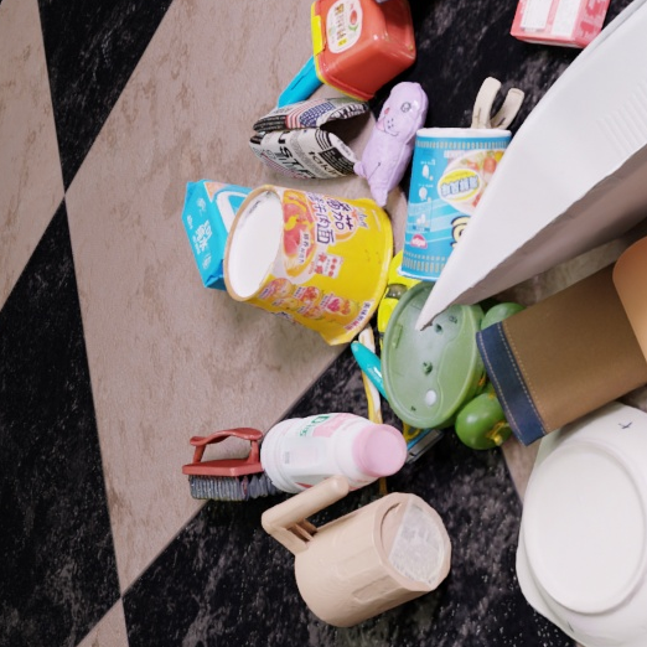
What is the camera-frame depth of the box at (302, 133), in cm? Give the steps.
Opposite edges: (252, 129), (361, 129)
Real span across the line of sight: about 10.8 cm
Span in pixels = 361 - 252 = 109 px
Focal length: about 1140 px
Distance = focal length * real span / span in pixels = 1140 * 10.8 / 109 = 113.0 cm
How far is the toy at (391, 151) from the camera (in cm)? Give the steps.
Opposite edges: (421, 86), (371, 195)
Real span across the line of sight: about 10.8 cm
Span in pixels = sqrt((421 - 371)^2 + (195 - 86)^2) = 120 px
Distance = focal length * real span / span in pixels = 1140 * 10.8 / 120 = 102.6 cm
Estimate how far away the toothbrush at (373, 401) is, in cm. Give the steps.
Opposite edges: (363, 329), (388, 491)
Real span across the line of sight: about 14.3 cm
Span in pixels = sqrt((388 - 363)^2 + (491 - 329)^2) = 164 px
Distance = focal length * real span / span in pixels = 1140 * 14.3 / 164 = 99.4 cm
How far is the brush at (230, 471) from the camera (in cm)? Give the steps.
Opposite edges: (189, 491), (281, 491)
Real span across the line of sight: about 9.3 cm
Span in pixels = 281 - 189 = 92 px
Distance = focal length * real span / span in pixels = 1140 * 9.3 / 92 = 115.2 cm
